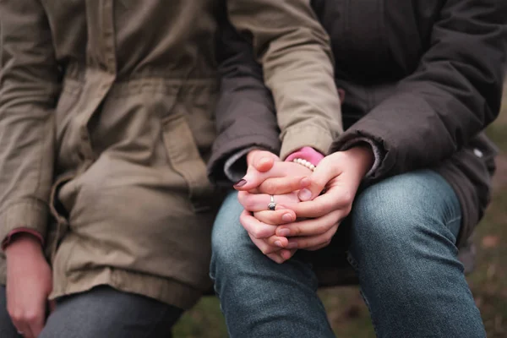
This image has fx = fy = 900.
viewer distance to the jacket pocket at 187,160 (feet) ... 5.5
measured depth of the jacket cuff at 305,140 (feet) ... 5.0
the jacket hem at 130,286 depth (feet) ... 5.1
range to the point at 76,230 (feet) ... 5.4
